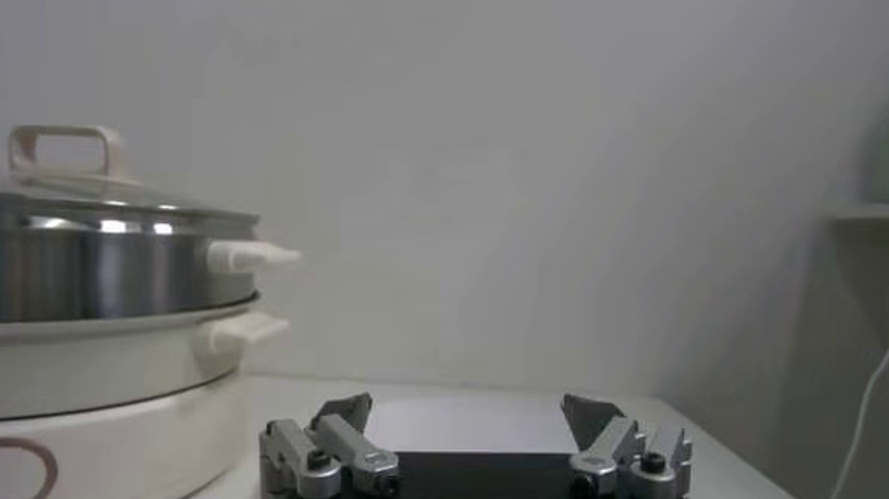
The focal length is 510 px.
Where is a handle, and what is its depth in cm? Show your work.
Position in the image: (23, 139)
Endpoints: (7, 147), (124, 156)
Span in pixels = √((124 − 7)² + (156 − 147)²) = 117 px
Physical span ≈ 9.5 cm
Distance from the camera = focal length × physical span ÷ span in pixels = 510 × 9.5 ÷ 117 = 41.4 cm
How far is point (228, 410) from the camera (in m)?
0.41
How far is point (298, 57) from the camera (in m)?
0.68
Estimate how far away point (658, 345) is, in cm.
72.9
